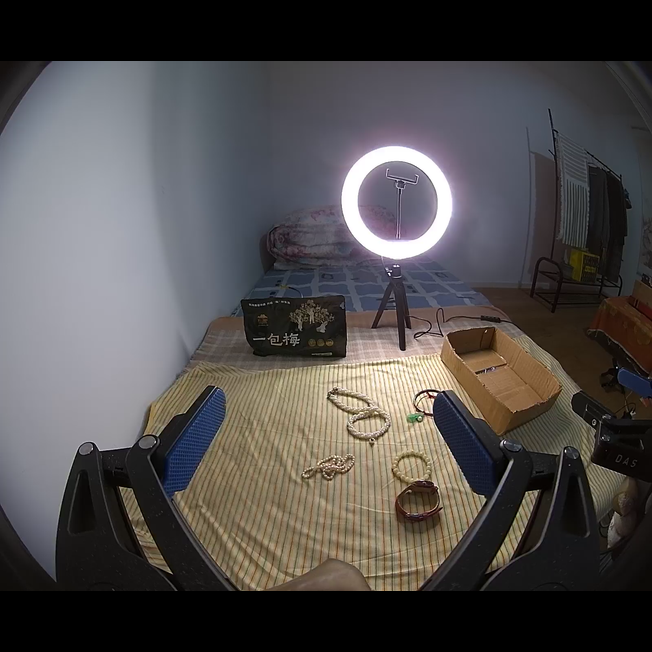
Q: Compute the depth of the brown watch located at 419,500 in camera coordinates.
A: Roughly 259 mm from the viewpoint.
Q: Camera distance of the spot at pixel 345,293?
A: Approximately 989 mm.
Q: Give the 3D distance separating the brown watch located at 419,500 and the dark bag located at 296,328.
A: They're about 429 mm apart.
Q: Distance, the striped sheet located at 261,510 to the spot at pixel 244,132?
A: Close to 1363 mm.
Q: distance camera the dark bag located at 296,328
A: 566 mm, roughly.
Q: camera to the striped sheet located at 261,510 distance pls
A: The camera is 261 mm from the striped sheet located at 261,510.
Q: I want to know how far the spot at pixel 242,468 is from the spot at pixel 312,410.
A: About 166 mm, straight-line.
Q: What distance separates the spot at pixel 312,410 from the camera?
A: Depth: 434 mm.
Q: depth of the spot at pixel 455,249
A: Depth: 1789 mm.
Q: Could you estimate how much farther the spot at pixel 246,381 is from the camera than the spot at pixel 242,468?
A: About 184 mm further away.
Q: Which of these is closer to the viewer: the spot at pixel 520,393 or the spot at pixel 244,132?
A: the spot at pixel 520,393
